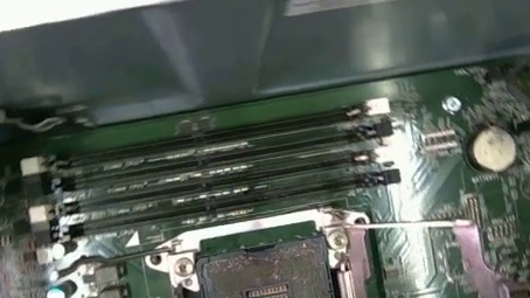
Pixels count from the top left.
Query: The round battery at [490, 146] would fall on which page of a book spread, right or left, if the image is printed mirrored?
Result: left
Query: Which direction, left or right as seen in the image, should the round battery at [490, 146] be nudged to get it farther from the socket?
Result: right
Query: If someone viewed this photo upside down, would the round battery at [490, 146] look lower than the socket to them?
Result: yes
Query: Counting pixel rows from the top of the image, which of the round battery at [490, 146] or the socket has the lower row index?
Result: the round battery
